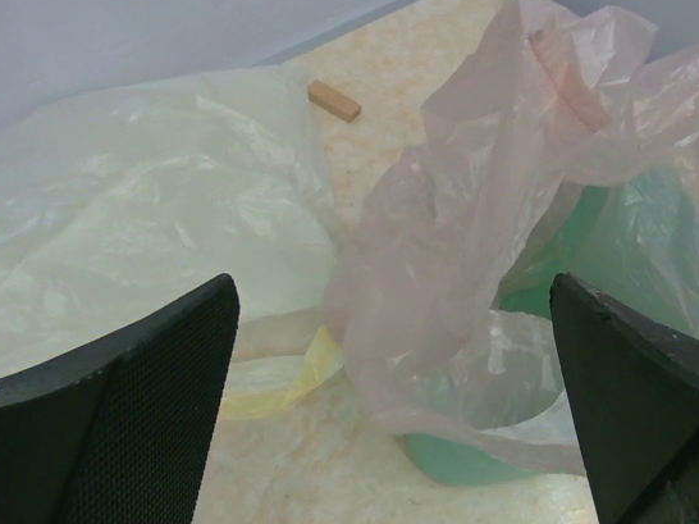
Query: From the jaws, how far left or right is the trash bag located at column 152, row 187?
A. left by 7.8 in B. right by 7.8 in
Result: A
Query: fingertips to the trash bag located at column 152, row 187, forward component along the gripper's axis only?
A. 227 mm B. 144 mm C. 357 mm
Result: A
